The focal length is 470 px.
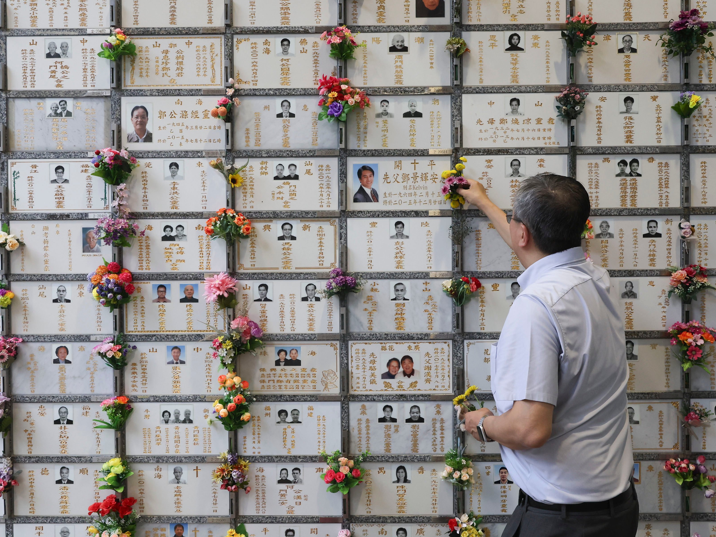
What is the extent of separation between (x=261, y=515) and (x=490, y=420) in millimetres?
1798

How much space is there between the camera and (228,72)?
296cm

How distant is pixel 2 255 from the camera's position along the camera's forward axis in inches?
117

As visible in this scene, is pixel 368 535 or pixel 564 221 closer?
pixel 564 221

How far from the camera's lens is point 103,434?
2960mm

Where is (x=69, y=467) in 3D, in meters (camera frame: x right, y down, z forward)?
(-1.81, 1.25, 2.96)

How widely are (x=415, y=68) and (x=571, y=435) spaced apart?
2249 millimetres

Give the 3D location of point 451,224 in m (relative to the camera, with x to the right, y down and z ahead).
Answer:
(0.58, -0.27, 2.91)

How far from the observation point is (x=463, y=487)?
9.21 feet

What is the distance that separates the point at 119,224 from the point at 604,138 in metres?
3.01

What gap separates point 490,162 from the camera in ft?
9.58

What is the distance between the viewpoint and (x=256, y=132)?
2967 mm

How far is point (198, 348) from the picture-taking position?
2957 millimetres

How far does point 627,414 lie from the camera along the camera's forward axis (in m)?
2.50

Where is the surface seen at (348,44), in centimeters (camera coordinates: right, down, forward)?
(-5, -133, 283)

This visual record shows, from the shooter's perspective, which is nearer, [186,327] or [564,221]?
[564,221]

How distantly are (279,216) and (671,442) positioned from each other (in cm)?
281

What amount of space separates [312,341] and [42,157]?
2.06 m

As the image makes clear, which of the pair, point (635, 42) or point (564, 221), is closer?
point (564, 221)

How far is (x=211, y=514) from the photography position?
293 centimetres

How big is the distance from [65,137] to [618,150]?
346 cm
